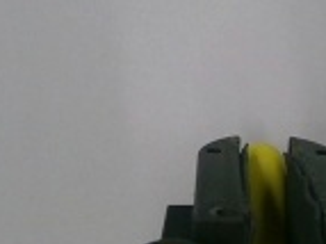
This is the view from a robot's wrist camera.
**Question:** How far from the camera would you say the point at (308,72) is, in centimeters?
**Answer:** 12.6 cm

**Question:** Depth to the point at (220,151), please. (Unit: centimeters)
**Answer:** 9.5 cm

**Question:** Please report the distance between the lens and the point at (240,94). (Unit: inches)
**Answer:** 5.0 in

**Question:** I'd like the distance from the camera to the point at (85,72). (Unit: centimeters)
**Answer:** 13.4 cm

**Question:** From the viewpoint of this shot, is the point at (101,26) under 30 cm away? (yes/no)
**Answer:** yes

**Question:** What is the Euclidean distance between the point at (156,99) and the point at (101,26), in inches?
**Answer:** 1.0 in

